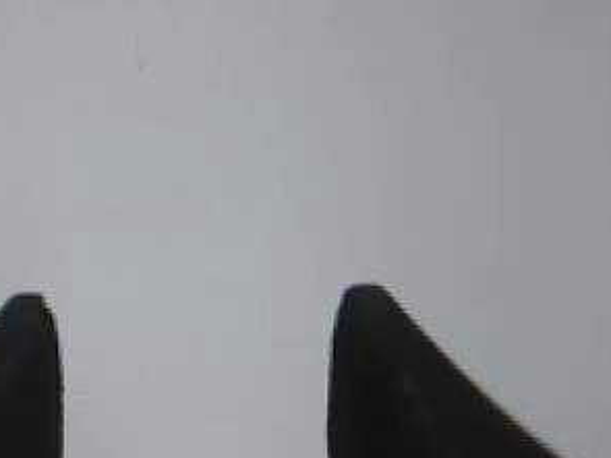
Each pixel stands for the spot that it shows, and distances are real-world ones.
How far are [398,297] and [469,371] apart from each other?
35mm

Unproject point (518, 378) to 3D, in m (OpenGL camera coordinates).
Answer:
(0.072, -0.050, -0.360)

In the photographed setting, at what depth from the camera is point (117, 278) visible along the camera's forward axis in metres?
0.366

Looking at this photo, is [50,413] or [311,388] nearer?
[50,413]

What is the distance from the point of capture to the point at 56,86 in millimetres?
405

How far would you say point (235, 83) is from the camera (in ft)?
1.352

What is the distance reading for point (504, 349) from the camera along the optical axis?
0.365m

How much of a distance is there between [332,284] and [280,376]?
0.040 metres

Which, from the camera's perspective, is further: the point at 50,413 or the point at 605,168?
the point at 605,168

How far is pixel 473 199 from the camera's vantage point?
0.394 meters

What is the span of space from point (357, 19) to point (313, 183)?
0.280 feet

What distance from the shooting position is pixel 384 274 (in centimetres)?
37.5

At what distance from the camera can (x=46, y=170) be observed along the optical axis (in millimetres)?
386

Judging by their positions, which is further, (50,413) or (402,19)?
(402,19)

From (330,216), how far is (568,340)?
9.4 cm

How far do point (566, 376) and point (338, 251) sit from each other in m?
0.088

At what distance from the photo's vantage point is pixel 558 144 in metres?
0.409

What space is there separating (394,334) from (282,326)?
0.258 meters

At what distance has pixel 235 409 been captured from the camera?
34.6 cm

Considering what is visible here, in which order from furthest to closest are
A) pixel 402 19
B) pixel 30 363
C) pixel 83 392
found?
pixel 402 19 > pixel 83 392 > pixel 30 363

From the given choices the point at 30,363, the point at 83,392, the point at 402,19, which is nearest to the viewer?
the point at 30,363

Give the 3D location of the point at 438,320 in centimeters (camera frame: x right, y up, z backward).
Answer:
(4.6, -3.2, -36.8)

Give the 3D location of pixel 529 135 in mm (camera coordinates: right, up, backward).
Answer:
(88, 37, -410)
